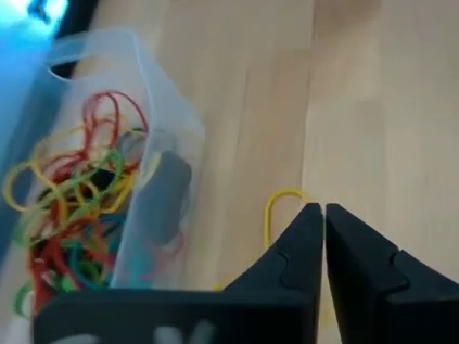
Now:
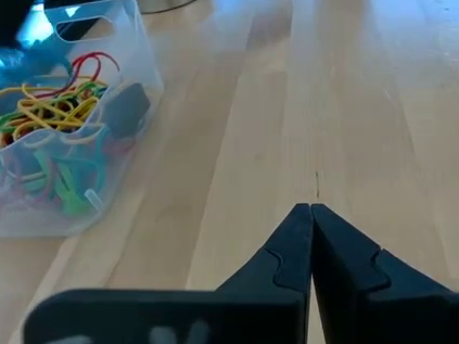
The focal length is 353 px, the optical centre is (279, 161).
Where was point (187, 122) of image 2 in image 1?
[245, 202]
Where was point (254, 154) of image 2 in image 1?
hidden
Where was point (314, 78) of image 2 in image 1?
[431, 119]
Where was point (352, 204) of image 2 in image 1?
out of view
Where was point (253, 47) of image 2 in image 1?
[323, 38]
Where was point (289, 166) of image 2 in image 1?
hidden
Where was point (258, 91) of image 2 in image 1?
[343, 144]
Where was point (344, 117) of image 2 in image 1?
out of view
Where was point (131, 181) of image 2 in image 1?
hidden
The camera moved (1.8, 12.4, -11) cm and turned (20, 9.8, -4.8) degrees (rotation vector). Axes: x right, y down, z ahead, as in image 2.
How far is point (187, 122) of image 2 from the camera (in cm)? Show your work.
In image 1: (245, 202)
Lens distortion: small
Without the rotation = (245, 202) rotated by (-20, -9.8, 4.8) degrees = (165, 336)
Parallax in y = 336 - 122 = 214 px
Pixels from centre = 336 - 161 = 175 px
Depth = (focal length * move down - pixels from centre * move ahead) / parallax = (353 * 12.4 - 175 * (-11)) / 214 = (4377.2 - (-1925)) / 214 = 6302.2 / 214 = 29.4 cm
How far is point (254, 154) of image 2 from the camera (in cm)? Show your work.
In image 1: hidden, so can't triangulate
Estimated depth ~ 25.3 cm
